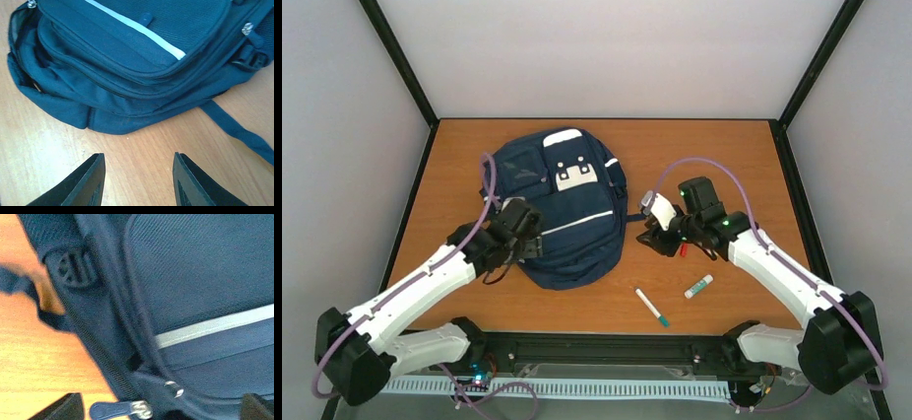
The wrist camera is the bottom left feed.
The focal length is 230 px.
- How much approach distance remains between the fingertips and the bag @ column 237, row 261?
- 4.3 in
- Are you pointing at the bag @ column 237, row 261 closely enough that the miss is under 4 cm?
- Nope
